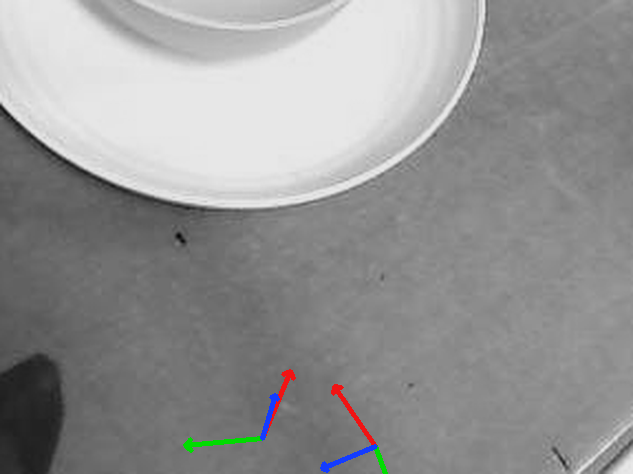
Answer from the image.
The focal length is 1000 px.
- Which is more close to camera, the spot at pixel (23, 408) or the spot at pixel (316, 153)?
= spot at pixel (23, 408)
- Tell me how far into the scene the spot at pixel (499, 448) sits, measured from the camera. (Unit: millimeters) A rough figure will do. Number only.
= 360
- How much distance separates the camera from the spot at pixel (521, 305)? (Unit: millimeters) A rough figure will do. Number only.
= 384
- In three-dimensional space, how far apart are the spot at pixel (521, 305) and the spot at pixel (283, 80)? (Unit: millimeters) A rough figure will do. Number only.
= 130
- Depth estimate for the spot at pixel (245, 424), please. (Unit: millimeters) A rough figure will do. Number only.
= 351
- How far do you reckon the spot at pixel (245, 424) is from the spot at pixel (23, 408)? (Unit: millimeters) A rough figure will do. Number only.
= 236
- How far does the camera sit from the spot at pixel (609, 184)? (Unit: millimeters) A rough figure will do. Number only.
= 412
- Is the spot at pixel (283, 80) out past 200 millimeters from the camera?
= yep
